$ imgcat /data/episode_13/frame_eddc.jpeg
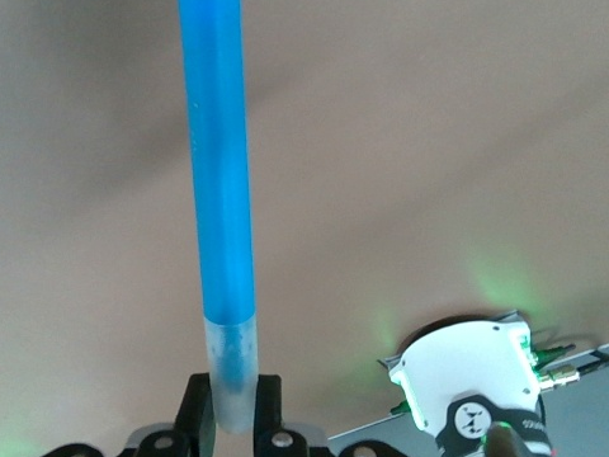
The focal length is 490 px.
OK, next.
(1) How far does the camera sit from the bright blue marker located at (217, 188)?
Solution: 12.2 cm
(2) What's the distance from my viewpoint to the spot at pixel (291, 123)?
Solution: 37.5 cm
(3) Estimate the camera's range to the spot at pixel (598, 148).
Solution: 44.3 cm
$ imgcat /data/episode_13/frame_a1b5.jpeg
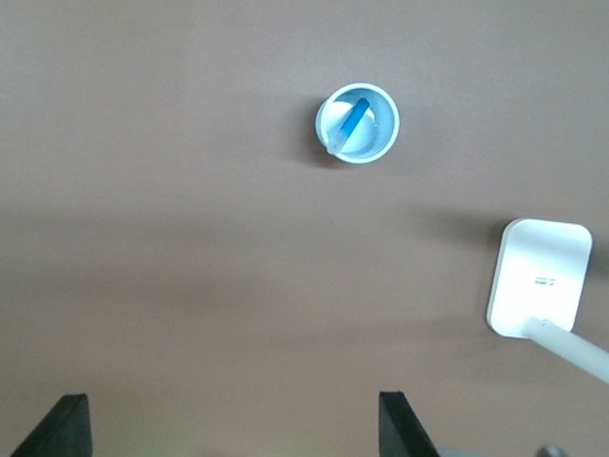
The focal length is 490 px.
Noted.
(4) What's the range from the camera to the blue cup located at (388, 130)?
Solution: 59.4 cm
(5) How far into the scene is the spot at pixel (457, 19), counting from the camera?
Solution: 64.7 cm
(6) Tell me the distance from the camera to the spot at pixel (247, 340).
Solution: 70.3 cm
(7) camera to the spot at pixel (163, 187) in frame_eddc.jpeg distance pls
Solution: 40.1 cm
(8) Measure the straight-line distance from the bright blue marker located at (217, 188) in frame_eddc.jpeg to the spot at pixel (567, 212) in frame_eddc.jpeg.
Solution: 47.3 cm
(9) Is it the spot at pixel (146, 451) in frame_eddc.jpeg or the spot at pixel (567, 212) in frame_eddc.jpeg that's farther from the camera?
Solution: the spot at pixel (567, 212) in frame_eddc.jpeg
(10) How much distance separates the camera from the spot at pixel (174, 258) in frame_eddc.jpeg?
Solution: 46.7 cm
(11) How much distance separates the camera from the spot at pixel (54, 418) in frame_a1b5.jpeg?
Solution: 12.7 cm
